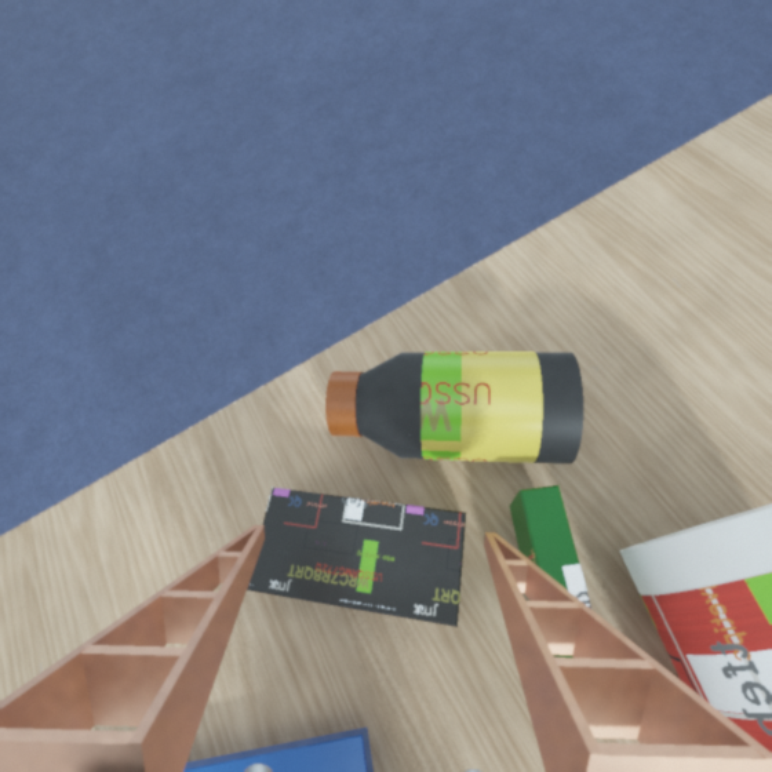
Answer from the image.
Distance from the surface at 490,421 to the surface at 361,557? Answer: 7.5 cm
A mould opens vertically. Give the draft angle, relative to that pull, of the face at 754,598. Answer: 58°
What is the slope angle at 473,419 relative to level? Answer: 34°
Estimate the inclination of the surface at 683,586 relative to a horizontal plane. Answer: 58°
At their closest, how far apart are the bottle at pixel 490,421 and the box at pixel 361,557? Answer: 2.0 cm
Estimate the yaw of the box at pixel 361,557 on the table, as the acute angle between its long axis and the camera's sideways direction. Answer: 8°
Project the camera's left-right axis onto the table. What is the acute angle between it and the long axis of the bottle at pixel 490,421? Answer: 4°
